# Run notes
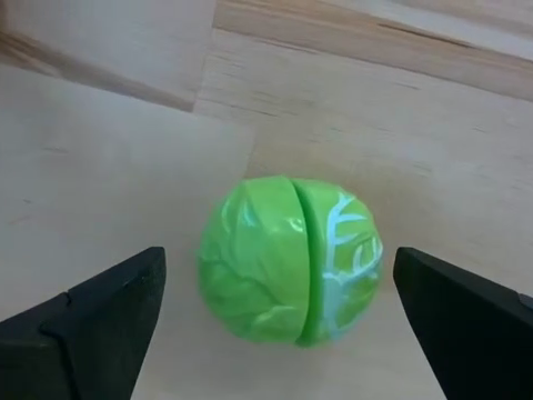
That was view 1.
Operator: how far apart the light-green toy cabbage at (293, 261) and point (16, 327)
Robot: 0.060 m
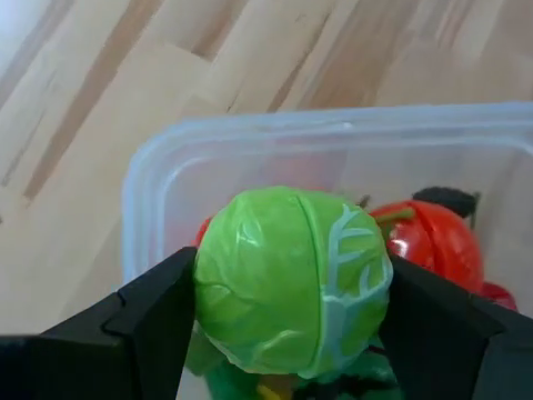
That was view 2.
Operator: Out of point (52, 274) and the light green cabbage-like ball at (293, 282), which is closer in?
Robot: the light green cabbage-like ball at (293, 282)
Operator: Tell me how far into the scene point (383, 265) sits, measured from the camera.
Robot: 0.090 m
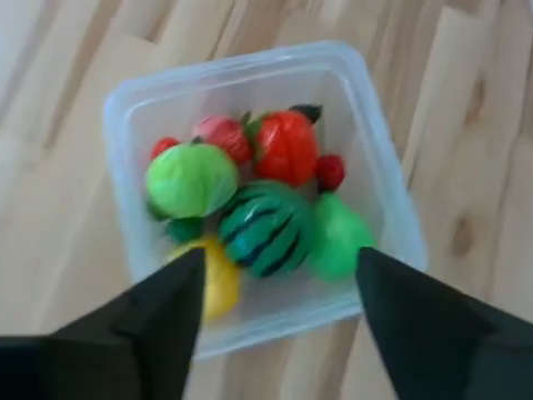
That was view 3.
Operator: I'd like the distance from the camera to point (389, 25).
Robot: 0.323 m
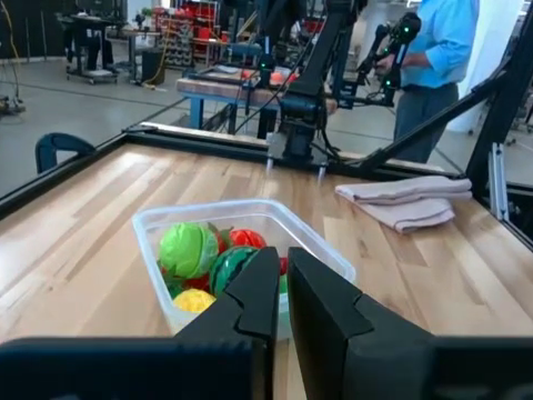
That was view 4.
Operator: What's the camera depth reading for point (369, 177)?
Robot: 0.754 m
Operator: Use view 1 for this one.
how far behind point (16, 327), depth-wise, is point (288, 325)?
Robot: 0.038 m
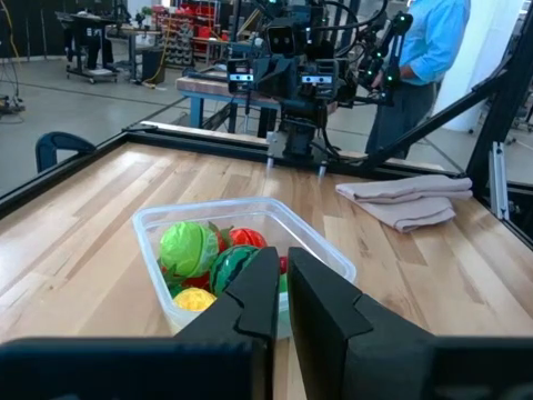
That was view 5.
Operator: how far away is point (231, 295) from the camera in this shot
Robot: 0.072 m
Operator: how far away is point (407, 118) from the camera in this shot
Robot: 1.738 m
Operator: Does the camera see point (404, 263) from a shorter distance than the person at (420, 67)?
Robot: yes
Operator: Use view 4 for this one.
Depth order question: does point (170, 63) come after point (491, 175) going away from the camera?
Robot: yes
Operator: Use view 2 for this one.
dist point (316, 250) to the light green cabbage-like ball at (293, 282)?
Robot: 0.009 m
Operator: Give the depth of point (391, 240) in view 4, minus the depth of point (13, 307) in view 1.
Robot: 0.386 m
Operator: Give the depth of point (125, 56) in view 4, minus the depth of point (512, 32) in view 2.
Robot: 5.018 m
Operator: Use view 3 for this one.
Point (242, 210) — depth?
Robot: 0.217 m
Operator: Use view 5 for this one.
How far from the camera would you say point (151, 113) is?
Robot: 4.308 m
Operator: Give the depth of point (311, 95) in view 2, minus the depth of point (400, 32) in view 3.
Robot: -0.122 m
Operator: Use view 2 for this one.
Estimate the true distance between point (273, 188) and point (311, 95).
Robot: 0.117 m
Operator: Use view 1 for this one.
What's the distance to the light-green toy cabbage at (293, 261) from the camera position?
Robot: 0.093 m
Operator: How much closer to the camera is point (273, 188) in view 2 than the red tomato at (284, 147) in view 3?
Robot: 0.136 m
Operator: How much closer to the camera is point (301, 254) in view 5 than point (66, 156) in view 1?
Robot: 0.027 m
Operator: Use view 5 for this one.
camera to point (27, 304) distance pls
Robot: 0.317 m
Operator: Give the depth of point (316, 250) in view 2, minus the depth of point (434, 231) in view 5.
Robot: -0.483 m
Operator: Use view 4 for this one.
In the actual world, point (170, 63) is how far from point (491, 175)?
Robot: 4.731 m
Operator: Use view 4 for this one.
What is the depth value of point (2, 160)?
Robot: 2.703 m
